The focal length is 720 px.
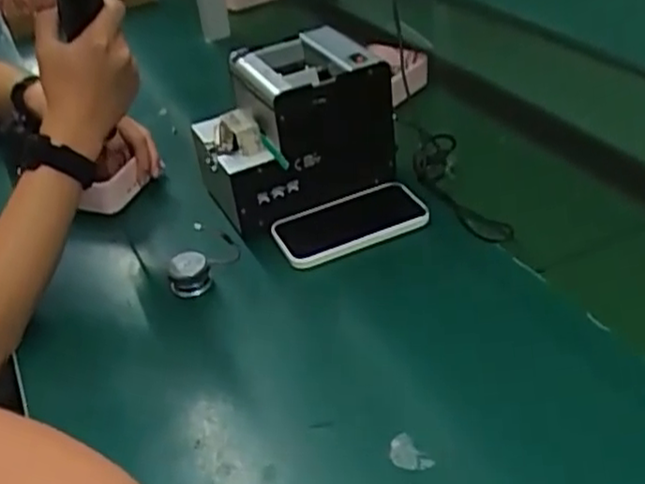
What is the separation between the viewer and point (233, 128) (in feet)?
2.411

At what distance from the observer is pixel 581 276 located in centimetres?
64.6

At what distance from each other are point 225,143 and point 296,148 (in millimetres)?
81

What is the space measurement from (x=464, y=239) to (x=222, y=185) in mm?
252

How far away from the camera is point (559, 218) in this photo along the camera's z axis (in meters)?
0.840

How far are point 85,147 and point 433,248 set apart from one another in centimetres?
34.4

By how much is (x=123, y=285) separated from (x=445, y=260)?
32.1 centimetres

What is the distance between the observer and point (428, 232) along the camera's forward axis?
0.714m

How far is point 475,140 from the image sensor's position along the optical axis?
0.828m

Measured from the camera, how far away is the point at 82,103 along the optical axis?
636 mm

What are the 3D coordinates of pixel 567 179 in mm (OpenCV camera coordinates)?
(284, -72, 841)

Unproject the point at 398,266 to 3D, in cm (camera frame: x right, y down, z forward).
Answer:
(7.6, 2.5, 71.7)

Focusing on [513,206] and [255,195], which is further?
[513,206]

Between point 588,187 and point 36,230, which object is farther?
point 588,187

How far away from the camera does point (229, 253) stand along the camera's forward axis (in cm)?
69.3

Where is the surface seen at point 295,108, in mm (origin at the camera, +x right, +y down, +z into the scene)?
(-25, -125, 671)

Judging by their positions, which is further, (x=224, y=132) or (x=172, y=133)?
(x=172, y=133)

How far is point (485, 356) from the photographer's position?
2.439 ft

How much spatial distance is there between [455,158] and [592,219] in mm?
182

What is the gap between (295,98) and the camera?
67.4 cm

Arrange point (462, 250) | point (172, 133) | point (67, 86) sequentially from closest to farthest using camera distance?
point (67, 86), point (462, 250), point (172, 133)

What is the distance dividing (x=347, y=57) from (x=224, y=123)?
0.140m

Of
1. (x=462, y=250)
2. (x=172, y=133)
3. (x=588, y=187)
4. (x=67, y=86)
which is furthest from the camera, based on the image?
(x=172, y=133)
